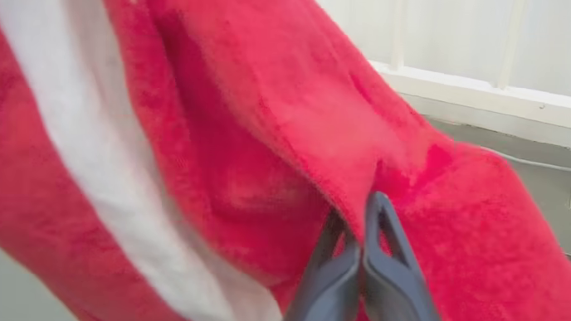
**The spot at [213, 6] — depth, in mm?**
96 mm.

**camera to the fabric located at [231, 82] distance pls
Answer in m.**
0.097 m.

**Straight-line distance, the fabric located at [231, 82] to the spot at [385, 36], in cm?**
98.0 cm.

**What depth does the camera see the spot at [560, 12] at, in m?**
0.740 m.

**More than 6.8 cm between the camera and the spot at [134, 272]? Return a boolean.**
True

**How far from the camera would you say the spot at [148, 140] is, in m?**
0.103 m.

